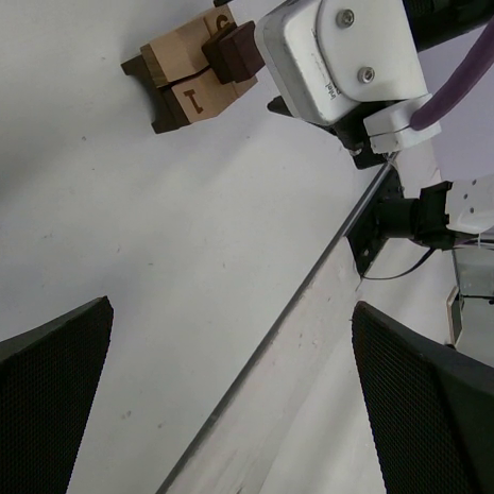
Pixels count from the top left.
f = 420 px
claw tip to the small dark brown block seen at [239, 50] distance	202 mm.
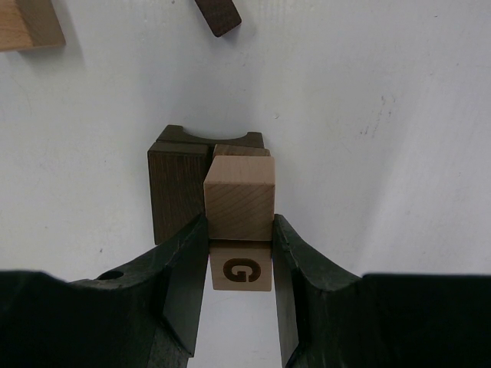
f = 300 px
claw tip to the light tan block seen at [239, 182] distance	31 mm.
